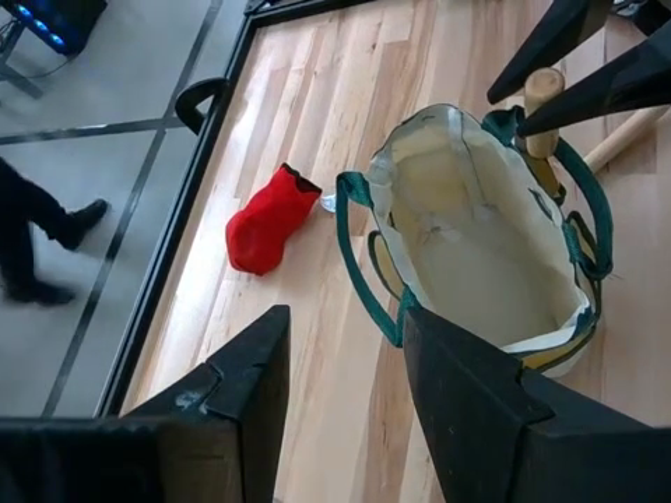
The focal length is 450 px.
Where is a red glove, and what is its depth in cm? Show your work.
Pixel: (266, 222)
Opposite edges: (236, 267), (301, 176)
Span in pixels = √((301 − 236)² + (267 − 176)²) = 112 px
Real span ≈ 12.8 cm
Distance = focal length × real span / span in pixels = 450 × 12.8 / 112 = 51.4 cm
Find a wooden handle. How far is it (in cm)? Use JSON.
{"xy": [545, 83], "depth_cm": 20.0}
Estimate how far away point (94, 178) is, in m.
2.352
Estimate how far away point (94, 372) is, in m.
1.802
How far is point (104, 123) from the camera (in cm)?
253.1
